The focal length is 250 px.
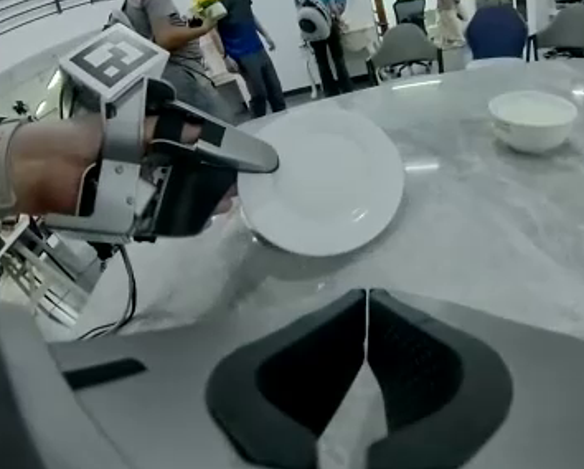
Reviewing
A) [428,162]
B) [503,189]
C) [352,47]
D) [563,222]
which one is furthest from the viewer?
[352,47]

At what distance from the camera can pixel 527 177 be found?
0.166 meters

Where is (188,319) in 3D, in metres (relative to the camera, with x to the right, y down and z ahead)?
(-0.098, 0.081, 0.244)

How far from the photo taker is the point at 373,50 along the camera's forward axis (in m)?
2.337

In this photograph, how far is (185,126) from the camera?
18.7 cm

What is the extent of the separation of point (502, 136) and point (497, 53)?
1776 mm

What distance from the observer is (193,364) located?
20.8 cm

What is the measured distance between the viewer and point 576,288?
3.87 inches

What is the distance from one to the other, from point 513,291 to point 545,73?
52.5 cm

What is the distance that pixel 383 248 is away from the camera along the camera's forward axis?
0.202m

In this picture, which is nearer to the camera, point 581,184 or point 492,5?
point 581,184

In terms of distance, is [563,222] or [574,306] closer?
[574,306]

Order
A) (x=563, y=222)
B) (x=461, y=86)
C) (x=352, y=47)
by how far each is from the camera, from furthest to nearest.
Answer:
(x=352, y=47) → (x=461, y=86) → (x=563, y=222)

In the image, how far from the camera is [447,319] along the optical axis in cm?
14.0

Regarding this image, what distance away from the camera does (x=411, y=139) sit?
0.955 feet

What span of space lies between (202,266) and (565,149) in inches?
16.95

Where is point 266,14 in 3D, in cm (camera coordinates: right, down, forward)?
(-58.8, -303.0, 276.0)

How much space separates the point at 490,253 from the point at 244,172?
214 millimetres

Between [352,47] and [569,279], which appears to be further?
[352,47]

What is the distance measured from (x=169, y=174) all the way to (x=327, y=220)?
13.7cm

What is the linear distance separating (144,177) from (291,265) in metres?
0.137

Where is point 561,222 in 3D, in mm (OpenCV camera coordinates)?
(209, 5, 126)

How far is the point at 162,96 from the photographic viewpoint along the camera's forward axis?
0.570 feet
